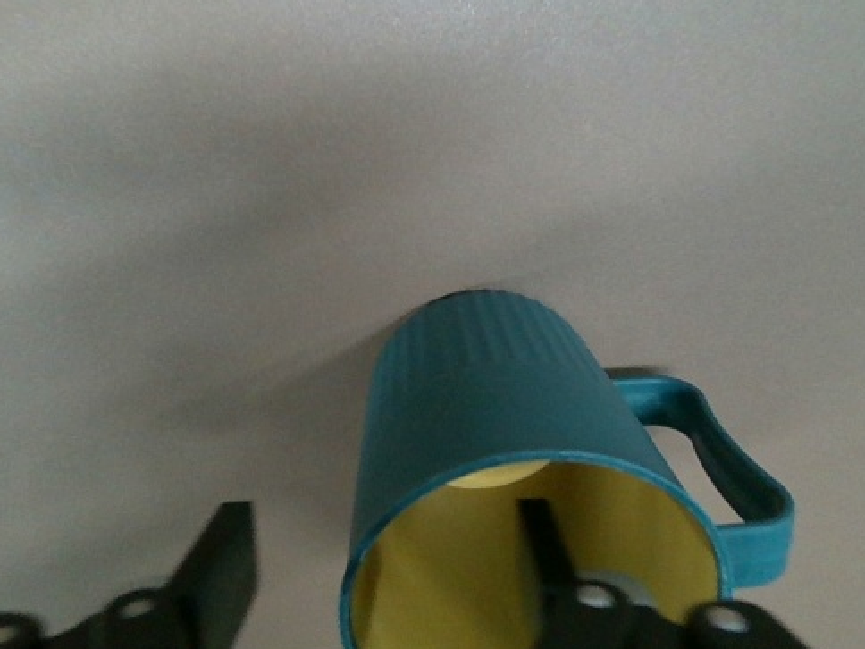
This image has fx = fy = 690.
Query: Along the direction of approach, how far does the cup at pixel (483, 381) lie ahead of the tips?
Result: 5 millimetres
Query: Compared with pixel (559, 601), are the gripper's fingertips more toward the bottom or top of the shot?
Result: top
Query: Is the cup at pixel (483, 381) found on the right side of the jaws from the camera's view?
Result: yes
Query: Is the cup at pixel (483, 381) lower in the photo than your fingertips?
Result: no
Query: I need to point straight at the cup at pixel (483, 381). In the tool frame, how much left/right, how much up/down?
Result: 23 millimetres right, then 34 millimetres up
